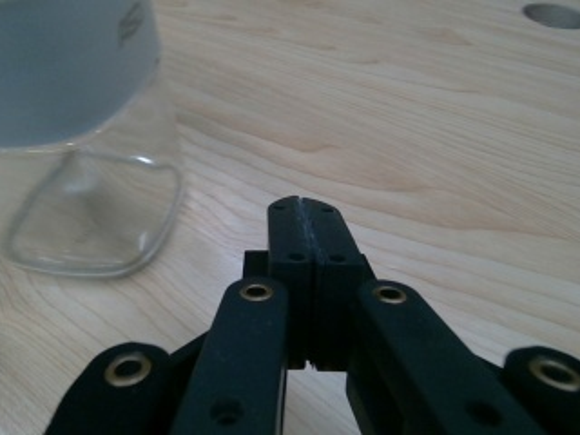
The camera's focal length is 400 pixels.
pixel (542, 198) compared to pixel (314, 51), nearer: Pixel (542, 198)
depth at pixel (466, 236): 17.9 cm
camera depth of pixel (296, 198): 12.5 cm
